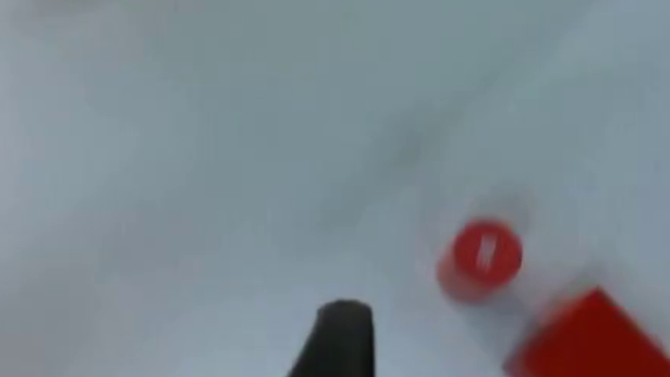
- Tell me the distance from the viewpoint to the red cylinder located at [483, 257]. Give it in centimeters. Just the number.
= 39.2
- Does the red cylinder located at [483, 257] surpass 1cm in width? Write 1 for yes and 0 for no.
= 1
